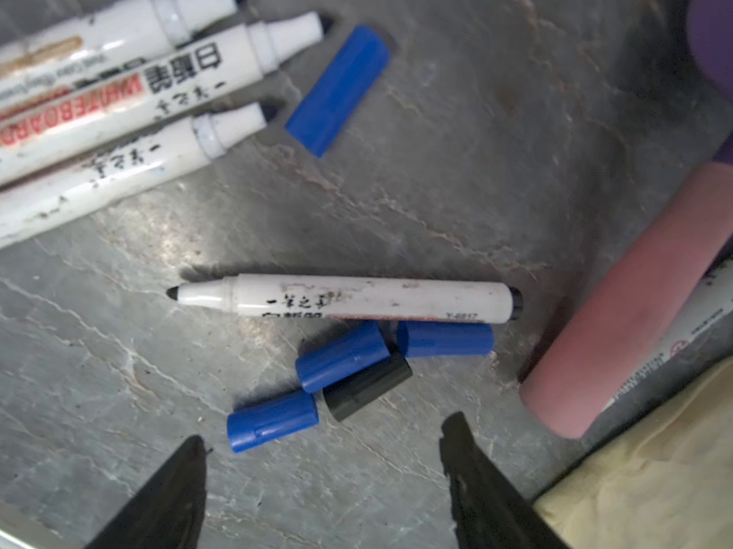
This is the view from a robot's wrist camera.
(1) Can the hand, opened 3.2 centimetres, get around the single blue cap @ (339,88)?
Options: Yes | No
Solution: Yes
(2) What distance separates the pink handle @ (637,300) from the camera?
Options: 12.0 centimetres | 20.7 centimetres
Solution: 12.0 centimetres
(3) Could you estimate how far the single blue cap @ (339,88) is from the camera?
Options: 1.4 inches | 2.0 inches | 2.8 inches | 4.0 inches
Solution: 4.0 inches
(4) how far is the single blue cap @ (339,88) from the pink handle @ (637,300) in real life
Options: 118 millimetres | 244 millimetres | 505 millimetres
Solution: 118 millimetres
